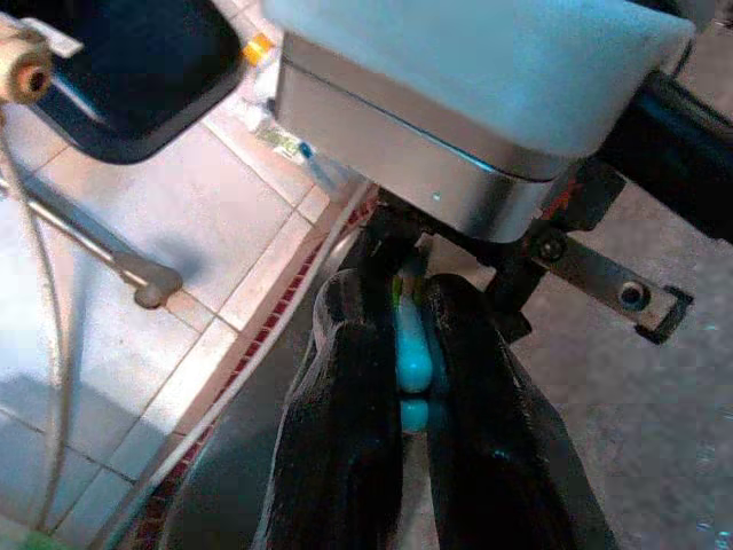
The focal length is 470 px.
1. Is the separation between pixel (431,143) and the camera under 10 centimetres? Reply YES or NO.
YES
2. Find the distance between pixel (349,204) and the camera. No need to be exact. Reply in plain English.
57 centimetres, roughly.
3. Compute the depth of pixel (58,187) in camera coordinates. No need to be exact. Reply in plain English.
Somewhere near 48 centimetres.
